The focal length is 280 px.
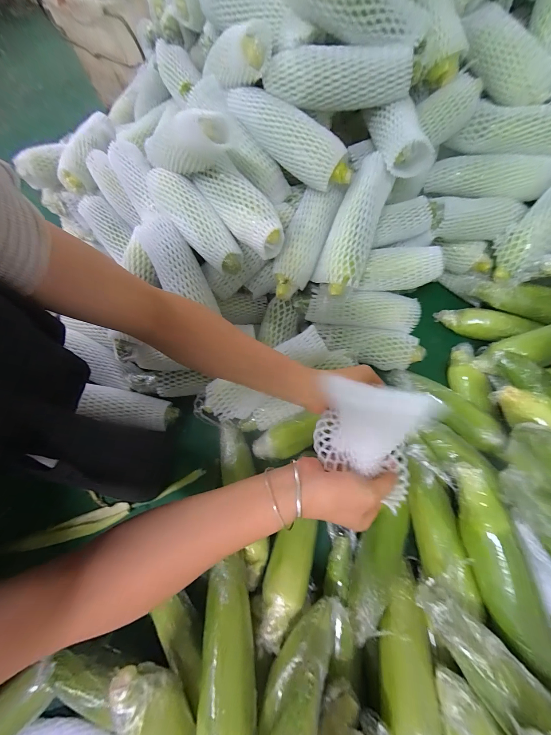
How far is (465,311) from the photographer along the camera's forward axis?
1.816 feet

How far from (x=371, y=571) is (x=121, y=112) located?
3.733 ft

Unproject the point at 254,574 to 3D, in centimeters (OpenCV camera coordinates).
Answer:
(-2.8, 28.4, 37.8)

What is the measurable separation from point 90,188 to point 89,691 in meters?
0.818

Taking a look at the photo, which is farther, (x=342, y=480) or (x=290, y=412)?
(x=290, y=412)

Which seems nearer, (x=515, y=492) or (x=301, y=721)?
(x=301, y=721)

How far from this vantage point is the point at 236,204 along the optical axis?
1.320ft

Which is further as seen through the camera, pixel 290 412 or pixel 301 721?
pixel 290 412

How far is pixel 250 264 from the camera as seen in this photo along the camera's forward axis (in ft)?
1.584

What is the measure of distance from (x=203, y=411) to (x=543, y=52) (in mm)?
796

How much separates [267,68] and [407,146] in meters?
0.225

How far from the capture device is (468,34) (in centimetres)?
46.4

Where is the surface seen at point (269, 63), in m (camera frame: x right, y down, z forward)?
(-0.008, -0.435, 0.394)

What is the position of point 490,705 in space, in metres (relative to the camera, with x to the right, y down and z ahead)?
(0.205, 0.322, 0.263)

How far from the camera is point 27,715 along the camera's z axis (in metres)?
0.343

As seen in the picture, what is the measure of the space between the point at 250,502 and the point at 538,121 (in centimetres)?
72.0

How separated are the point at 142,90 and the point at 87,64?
0.508m

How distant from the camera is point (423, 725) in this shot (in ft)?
0.917

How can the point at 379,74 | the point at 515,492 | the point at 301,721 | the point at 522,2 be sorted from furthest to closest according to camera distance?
the point at 522,2 > the point at 379,74 > the point at 515,492 > the point at 301,721

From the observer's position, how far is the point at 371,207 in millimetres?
419

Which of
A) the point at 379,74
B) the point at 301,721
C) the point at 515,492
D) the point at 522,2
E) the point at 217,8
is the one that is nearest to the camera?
the point at 301,721

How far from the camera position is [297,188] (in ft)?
1.672

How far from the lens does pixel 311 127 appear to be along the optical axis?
0.406 meters
